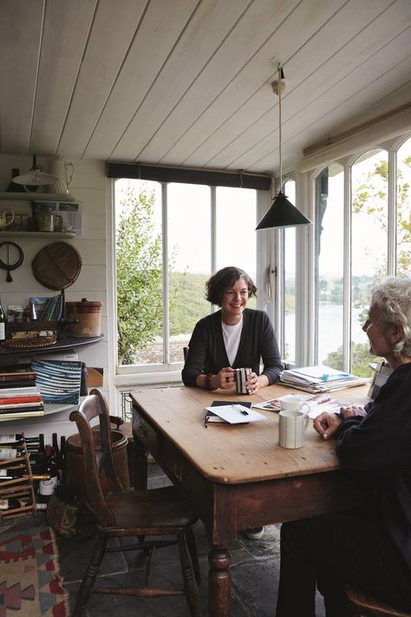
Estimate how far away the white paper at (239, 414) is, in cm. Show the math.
Endpoints: (209, 418), (261, 414)
Real size ≈ 20.9 cm
Size in the image = √((261 − 209)² + (418 − 414)²) = 52 px
Focal length ≈ 460 px
Distance from the camera = focal length × real size / size in the image = 460 × 20.9 / 52 = 184.9 cm
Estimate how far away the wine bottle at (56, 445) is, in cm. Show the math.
Endpoints: (53, 432), (57, 461)
Real size ≈ 18.0 cm
Size in the image = √((57 − 53)² + (461 − 432)²) = 29 px
Distance from the camera = focal length × real size / size in the image = 460 × 18.0 / 29 = 285.5 cm
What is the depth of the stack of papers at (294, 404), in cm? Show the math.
Endpoints: (252, 404), (344, 406)
Real size ≈ 39.8 cm
Size in the image = √((344 − 252)² + (406 − 404)²) = 92 px
Distance from the camera = focal length × real size / size in the image = 460 × 39.8 / 92 = 199.0 cm
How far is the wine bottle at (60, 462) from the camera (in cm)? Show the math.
Endpoints: (60, 436), (60, 483)
Real size ≈ 28.8 cm
Size in the image = 483 − 436 = 47 px
Distance from the camera = focal length × real size / size in the image = 460 × 28.8 / 47 = 281.9 cm
